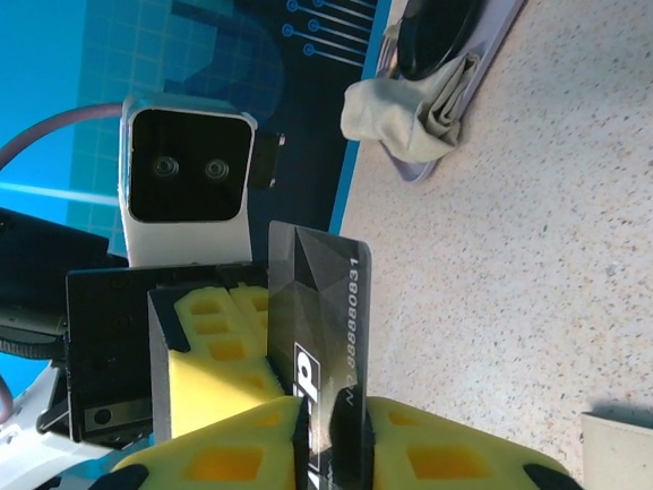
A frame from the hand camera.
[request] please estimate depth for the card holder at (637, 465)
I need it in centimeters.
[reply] About 25.8 cm.
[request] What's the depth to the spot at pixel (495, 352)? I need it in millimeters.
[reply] About 375 mm.
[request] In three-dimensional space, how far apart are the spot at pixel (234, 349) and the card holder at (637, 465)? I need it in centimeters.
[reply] About 26.9 cm.
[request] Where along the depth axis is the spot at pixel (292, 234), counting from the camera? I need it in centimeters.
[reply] About 10.3 cm.
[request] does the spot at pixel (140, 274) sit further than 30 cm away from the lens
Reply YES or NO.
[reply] NO.
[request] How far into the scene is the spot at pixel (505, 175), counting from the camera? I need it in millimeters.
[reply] About 393 mm.
